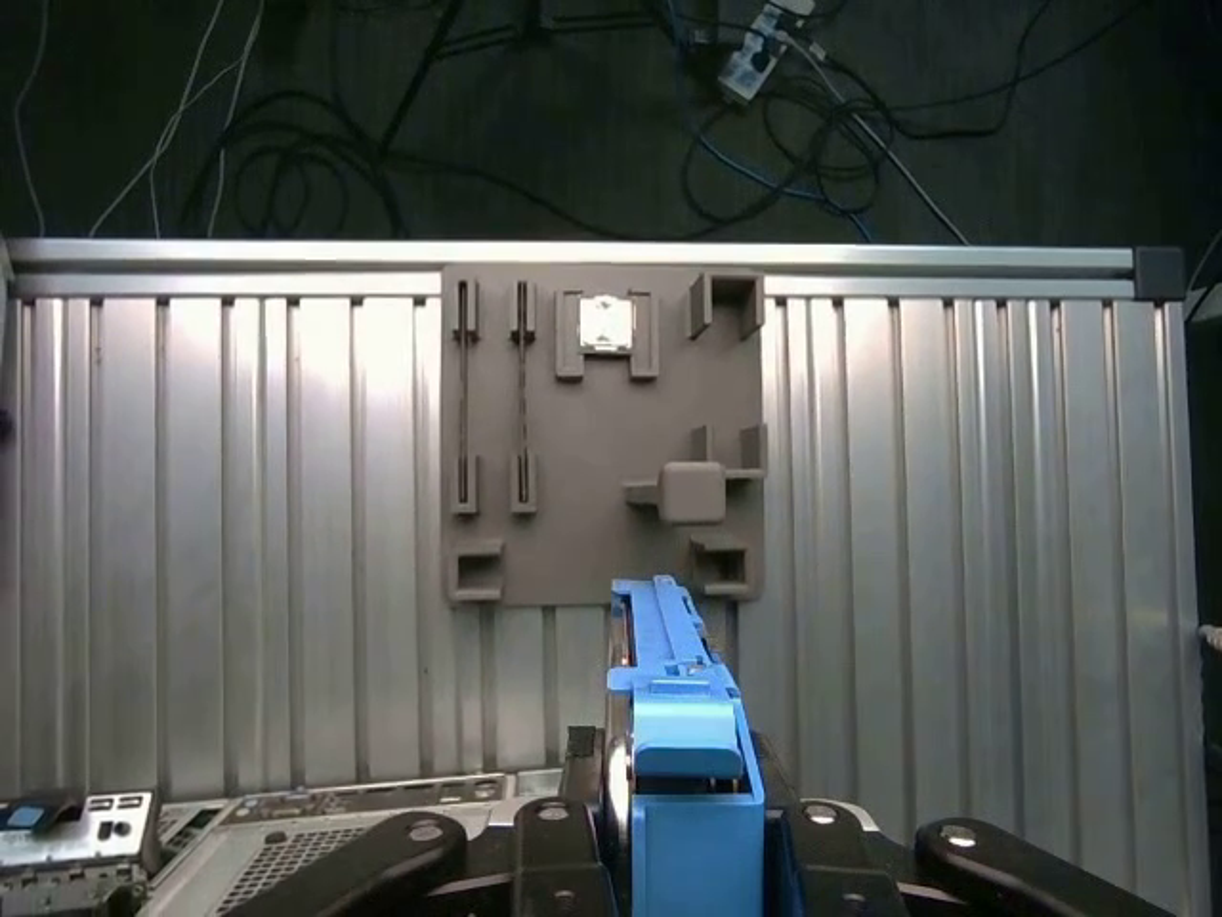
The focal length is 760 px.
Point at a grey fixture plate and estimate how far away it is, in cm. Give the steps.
Position in the image: (608, 415)
Edges: (604, 266), (604, 600)
Apparent size = 600 - 266 = 334 px
Actual size ≈ 21.3 cm
Depth = focal length × actual size / apparent size = 760 × 21.3 / 334 = 48.5 cm
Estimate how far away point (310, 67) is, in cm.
129.8
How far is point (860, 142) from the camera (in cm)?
137.2
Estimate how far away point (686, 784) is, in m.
0.109
